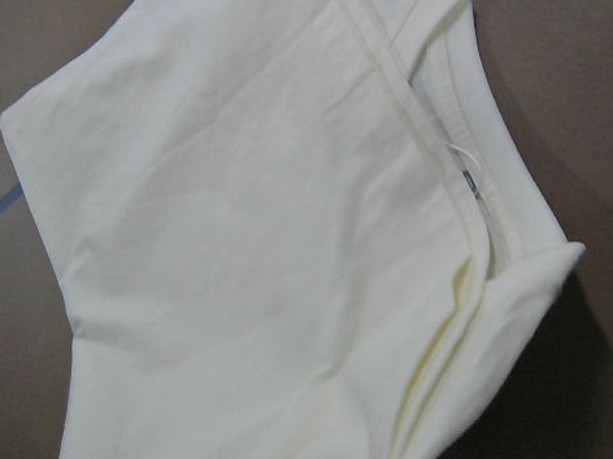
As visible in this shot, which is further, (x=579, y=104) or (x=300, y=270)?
(x=300, y=270)

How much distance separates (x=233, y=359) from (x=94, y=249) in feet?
0.480

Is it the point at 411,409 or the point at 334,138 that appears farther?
the point at 334,138

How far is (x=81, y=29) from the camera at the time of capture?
1.523ft

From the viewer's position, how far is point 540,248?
0.279m

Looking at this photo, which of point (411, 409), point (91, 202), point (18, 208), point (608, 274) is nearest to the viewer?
point (411, 409)

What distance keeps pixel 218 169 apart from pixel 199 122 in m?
0.035

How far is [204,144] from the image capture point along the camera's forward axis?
0.391m

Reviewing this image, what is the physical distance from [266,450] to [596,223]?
8.40 inches

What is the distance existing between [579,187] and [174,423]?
0.922 ft

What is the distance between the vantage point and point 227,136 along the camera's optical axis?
0.381 metres

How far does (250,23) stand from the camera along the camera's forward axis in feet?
1.226

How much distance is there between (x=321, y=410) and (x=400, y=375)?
84 mm

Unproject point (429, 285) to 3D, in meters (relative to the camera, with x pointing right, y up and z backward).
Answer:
(0.063, -0.029, -0.304)

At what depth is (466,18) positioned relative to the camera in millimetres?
300

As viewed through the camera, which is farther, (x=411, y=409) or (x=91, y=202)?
(x=91, y=202)

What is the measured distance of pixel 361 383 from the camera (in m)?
0.304

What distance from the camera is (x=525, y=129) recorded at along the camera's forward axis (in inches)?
11.24

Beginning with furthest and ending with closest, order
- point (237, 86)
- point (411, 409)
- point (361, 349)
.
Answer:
1. point (237, 86)
2. point (361, 349)
3. point (411, 409)

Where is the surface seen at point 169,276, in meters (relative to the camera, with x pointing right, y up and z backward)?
(-0.090, -0.031, -0.404)

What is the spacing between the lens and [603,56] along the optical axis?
0.267 meters

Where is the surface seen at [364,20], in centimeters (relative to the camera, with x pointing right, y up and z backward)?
(3.2, 11.8, -33.1)

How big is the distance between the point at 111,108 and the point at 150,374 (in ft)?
0.620
